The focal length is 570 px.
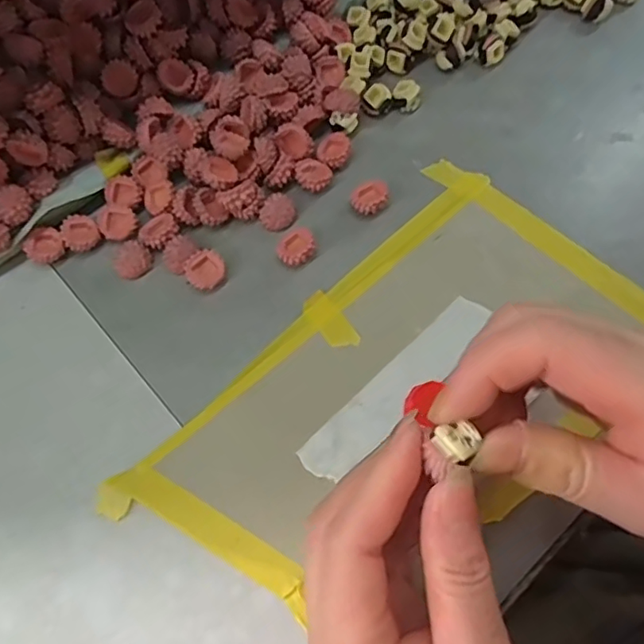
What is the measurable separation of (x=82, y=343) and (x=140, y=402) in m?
0.046

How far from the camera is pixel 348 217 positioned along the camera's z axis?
1.017 ft

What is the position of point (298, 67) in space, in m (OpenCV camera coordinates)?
(-0.013, -0.146, 0.326)

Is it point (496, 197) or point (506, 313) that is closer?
point (506, 313)

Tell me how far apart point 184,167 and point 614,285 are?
0.771 feet

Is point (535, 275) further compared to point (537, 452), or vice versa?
point (535, 275)

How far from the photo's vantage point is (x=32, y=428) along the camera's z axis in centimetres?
27.1

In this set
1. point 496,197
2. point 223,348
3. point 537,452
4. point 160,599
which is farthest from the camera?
point 496,197

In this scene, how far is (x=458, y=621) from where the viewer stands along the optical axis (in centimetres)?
17.5

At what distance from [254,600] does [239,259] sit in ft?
0.536

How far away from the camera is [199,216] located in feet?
0.992

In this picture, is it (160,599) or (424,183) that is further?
(424,183)

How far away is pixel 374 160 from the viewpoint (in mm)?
325

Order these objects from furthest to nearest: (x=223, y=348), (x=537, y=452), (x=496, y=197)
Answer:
1. (x=496, y=197)
2. (x=223, y=348)
3. (x=537, y=452)

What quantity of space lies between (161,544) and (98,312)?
121 millimetres

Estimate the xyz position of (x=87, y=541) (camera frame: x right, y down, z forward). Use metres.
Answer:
(-0.104, 0.097, 0.251)

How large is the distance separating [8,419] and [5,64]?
0.183m

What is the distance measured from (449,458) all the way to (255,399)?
4.28 inches

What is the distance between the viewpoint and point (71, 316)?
293 mm

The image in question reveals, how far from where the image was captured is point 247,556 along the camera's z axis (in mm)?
245

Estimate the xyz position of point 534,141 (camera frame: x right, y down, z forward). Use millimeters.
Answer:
(124, -105, 330)

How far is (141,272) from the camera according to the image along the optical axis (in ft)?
0.977

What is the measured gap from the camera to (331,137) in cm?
32.2
